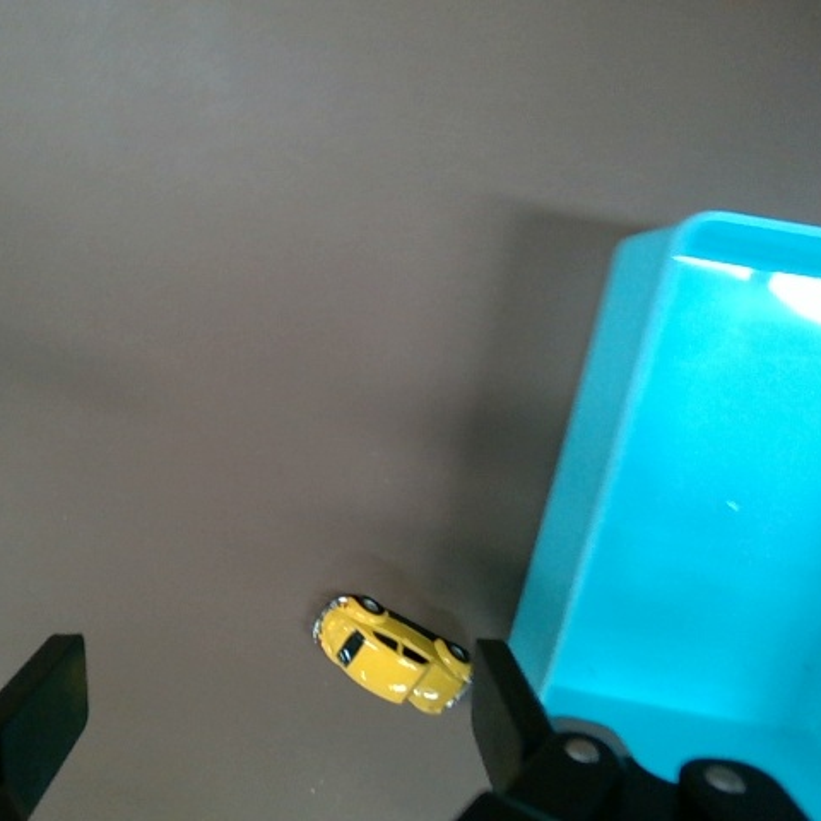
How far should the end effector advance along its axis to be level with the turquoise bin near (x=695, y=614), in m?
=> 0.26
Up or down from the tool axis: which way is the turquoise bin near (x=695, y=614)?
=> down
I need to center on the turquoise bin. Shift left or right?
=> right
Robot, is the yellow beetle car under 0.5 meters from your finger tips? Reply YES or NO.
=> YES.
